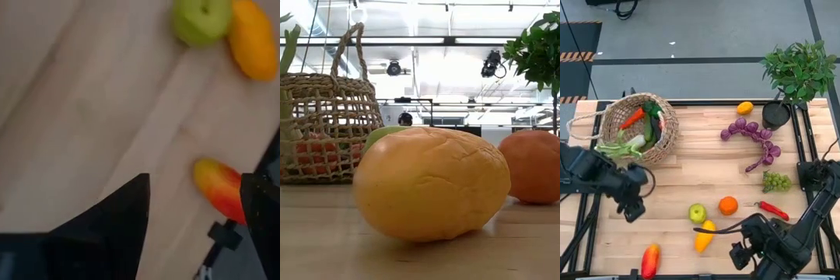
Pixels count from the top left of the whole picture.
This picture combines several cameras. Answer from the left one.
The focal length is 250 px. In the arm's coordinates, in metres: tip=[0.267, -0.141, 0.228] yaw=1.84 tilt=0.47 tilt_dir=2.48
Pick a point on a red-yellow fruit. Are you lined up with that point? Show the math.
Red-yellow fruit: at (220, 187)
Going straight down, the gripper lands at: (113, 144)
Offset right in the picture ≈ 0.128 m
Offset up in the picture ≈ -0.057 m
Picture right, in the arm's axes = (cos(yaw), sin(yaw)) = (cos(1.84), sin(1.84)) = (-0.266, 0.964)
Picture up, in the arm's axes = (-sin(yaw), cos(yaw)) = (-0.964, -0.266)
Move = offset right × picture right + offset up × picture up = 0.128 × (-0.266, 0.964) + (-0.057) × (-0.964, -0.266) = (0.021, 0.139) m
New position = tip + move = (0.267, -0.141) + (0.021, 0.139) = (0.288, -0.002) m
Length of the move = √(0.021² + 0.139²) = 0.141 m
Lined up (within 0.02 m)? 0.141 ≥ 0.02, so no
